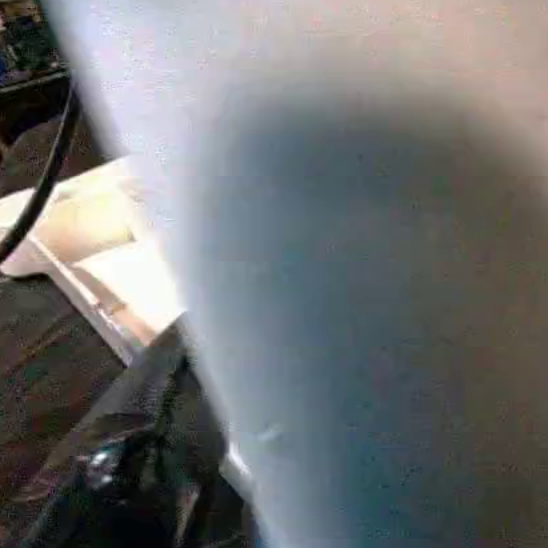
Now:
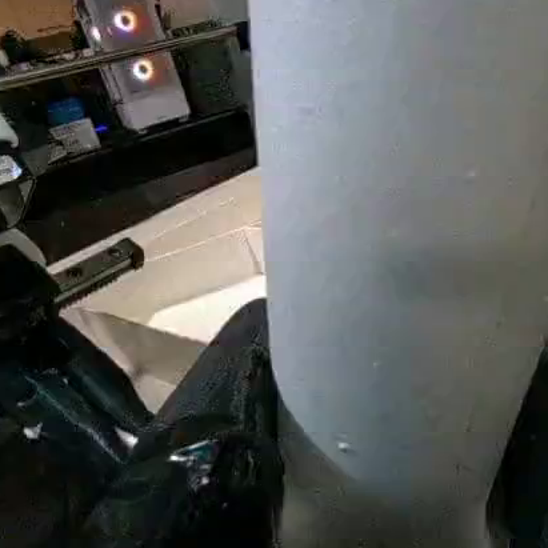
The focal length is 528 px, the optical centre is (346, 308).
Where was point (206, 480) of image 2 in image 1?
on the gripper
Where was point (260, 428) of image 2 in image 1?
on the gripper
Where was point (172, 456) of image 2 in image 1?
on the gripper
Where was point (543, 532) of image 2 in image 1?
on the gripper
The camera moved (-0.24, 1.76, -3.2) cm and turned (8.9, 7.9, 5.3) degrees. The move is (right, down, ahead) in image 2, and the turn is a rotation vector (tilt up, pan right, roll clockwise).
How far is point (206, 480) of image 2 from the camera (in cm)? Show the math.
In image 1: it moves with the camera, so can't triangulate
Estimated depth: about 5.6 cm
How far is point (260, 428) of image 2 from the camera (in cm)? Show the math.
In image 1: it moves with the camera, so can't triangulate
Estimated depth: about 6.6 cm
